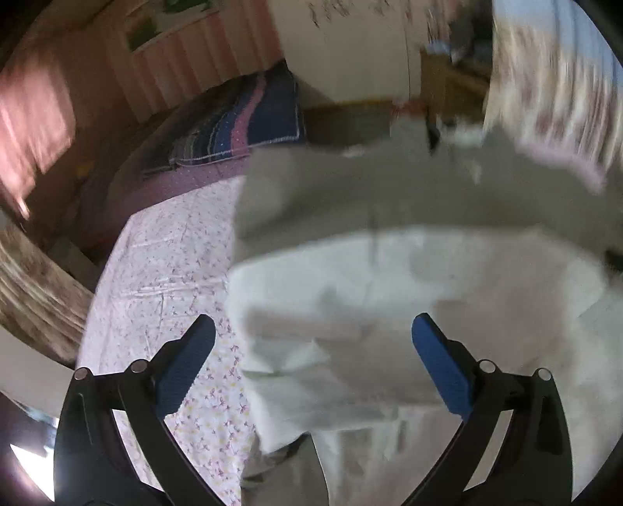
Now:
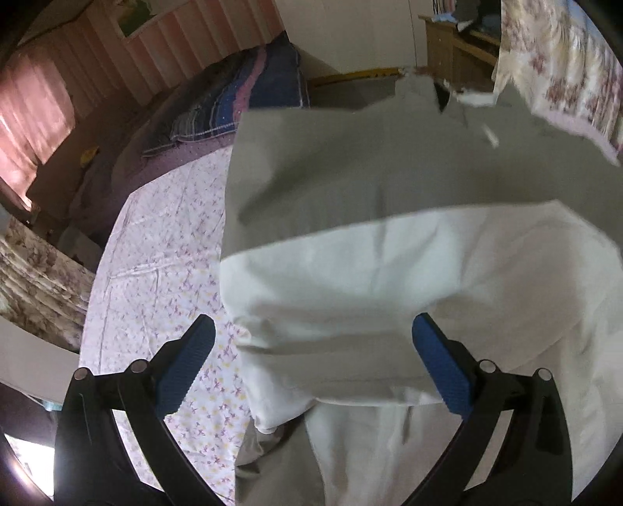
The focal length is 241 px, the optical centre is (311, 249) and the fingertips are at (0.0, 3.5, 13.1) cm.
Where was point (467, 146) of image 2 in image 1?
[455, 180]
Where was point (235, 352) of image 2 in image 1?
[240, 374]
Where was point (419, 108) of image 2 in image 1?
[408, 152]
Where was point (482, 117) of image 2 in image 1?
[469, 156]
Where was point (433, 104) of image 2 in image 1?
[424, 146]
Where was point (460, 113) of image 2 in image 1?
[447, 156]
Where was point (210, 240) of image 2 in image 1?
[215, 269]
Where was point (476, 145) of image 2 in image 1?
[463, 179]
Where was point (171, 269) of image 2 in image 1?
[176, 293]
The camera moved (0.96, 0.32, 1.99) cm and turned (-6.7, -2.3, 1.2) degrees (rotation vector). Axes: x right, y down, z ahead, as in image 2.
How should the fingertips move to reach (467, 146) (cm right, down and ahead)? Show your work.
Same point in image 1: (455, 180)
Lens distortion: too large to triangulate
Depth ~ 15.4 cm
Right of the camera ~ 12.8 cm
Down from the camera ~ -8.4 cm
From the fingertips = (right, down, depth) - fingertips = (12.8, -8.4, 15.4) - (0.0, 3.5, 13.1) = (12.8, -11.9, 2.3) cm
Would closing now pinch that exact spot? no
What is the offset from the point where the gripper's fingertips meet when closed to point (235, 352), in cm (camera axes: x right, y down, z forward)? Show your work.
Same point in image 1: (240, 374)
Lens distortion: noticeable, but triangulation still works here
Without the rotation = (240, 374) rotated by (6.7, 2.3, -1.2) degrees = (256, 340)
Shift in x = 256 - 235 = 21 px
Pixels from centre = 256 - 311 = -55 px
Depth = (focal length * move right - pixels from centre * move ahead) / shift = (241 * 0.96 - (-55) * 1.99) / 21 = (231.36 - (-109.45)) / 21 = 340.81 / 21 = 16.2 cm
Right of the camera ~ -5.7 cm
Down from the camera ~ 7.7 cm
From the fingertips = (right, down, depth) - fingertips = (-5.7, 7.7, 16.2) - (0.0, 3.5, 13.1) = (-5.7, 4.2, 3.1) cm
Would closing now pinch that exact spot? no
